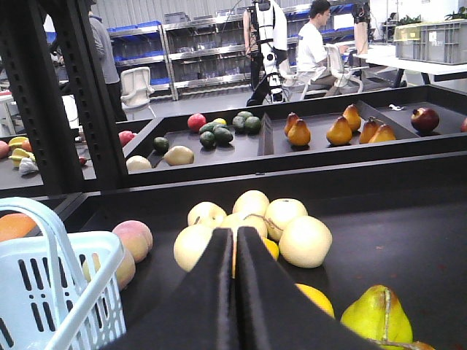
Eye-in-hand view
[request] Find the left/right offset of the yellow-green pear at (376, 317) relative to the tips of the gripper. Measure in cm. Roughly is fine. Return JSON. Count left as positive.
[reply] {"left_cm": -15}
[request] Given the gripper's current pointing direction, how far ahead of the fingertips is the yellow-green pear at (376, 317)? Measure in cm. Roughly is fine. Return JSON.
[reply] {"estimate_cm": 20}
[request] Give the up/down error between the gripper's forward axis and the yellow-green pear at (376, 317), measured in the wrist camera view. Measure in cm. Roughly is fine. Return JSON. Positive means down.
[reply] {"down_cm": 22}
